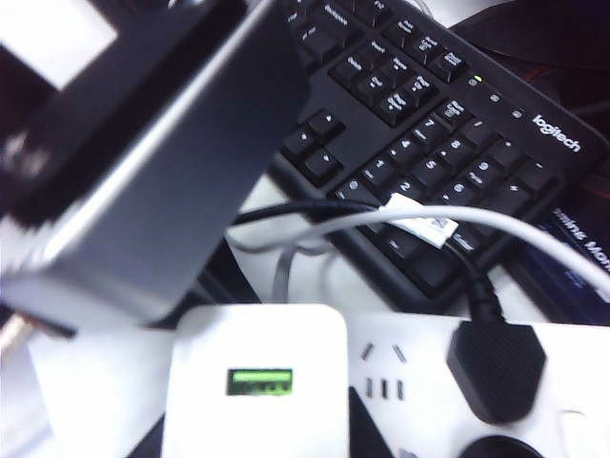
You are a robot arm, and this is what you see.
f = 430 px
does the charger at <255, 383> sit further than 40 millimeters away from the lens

yep

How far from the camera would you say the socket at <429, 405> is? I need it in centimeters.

17.5 centimeters

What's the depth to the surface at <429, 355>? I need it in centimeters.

18.5 centimeters

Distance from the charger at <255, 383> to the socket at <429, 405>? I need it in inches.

4.8 inches

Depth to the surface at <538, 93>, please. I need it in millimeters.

252 millimeters

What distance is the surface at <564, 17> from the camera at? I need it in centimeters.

34.0 centimeters

